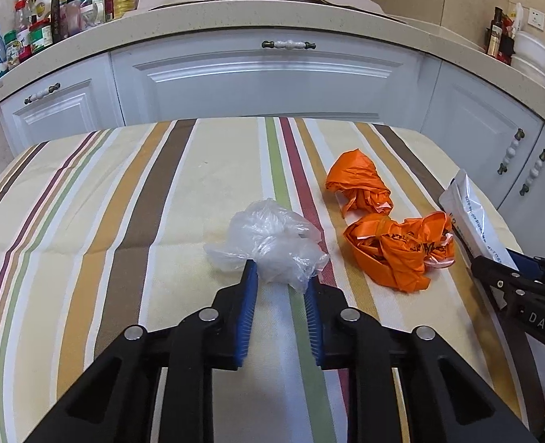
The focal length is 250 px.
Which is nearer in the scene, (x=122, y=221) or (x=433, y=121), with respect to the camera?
(x=122, y=221)

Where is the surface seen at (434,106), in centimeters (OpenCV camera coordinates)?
(44.4, -30.9, 52.2)

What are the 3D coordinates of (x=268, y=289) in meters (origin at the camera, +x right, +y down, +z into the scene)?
(-0.002, 0.042, 0.149)

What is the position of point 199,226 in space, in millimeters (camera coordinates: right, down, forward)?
(-55, 4, 182)

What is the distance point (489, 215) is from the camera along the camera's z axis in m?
0.198

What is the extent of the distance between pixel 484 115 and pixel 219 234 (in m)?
0.609

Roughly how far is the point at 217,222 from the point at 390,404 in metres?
0.164

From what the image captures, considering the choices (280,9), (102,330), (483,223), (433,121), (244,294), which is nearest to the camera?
(244,294)

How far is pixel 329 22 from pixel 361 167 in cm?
43.6

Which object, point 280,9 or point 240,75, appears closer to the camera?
point 280,9

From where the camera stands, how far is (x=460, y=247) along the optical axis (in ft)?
0.558

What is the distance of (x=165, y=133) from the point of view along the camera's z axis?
0.285 m

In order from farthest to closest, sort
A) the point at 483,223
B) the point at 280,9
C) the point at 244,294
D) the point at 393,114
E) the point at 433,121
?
the point at 393,114, the point at 433,121, the point at 280,9, the point at 483,223, the point at 244,294

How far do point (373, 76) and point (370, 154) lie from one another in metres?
0.410

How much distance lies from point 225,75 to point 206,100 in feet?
0.228

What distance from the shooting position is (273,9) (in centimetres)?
35.3

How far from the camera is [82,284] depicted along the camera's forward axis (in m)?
0.138

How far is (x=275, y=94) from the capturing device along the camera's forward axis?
510 millimetres

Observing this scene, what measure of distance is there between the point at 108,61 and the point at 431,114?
81.0 centimetres

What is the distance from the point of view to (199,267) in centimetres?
15.8

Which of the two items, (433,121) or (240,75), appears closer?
(240,75)

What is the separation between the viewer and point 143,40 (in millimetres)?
347

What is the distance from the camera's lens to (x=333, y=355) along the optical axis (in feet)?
0.222
